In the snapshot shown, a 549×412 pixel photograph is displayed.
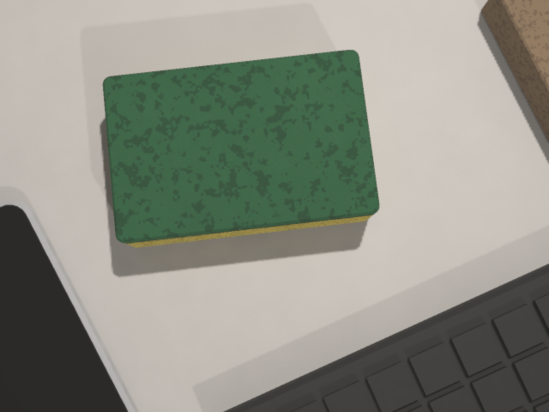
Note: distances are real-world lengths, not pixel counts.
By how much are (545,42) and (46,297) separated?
0.24m

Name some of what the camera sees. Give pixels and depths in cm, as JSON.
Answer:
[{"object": "sponge", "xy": [239, 148], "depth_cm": 27.3}]

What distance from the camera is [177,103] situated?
10.86 inches

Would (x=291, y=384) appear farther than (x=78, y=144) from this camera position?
No

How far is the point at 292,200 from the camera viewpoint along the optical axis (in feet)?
0.89

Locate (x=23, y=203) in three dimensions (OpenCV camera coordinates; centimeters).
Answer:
(-10.8, -0.1, 29.4)

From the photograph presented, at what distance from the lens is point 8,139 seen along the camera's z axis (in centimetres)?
30.4

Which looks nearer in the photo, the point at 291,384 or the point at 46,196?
the point at 291,384

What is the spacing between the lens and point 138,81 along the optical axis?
27.7cm

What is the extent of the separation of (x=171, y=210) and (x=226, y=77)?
0.06m

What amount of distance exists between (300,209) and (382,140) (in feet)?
0.20

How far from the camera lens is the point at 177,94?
27.6 centimetres

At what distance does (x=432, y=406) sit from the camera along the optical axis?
0.27 meters

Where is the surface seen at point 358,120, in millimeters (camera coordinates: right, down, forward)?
(34, -35, 275)

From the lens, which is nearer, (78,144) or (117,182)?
(117,182)

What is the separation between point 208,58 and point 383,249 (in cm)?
11.6

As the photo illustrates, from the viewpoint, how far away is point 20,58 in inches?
12.14

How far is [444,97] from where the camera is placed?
1.007 feet
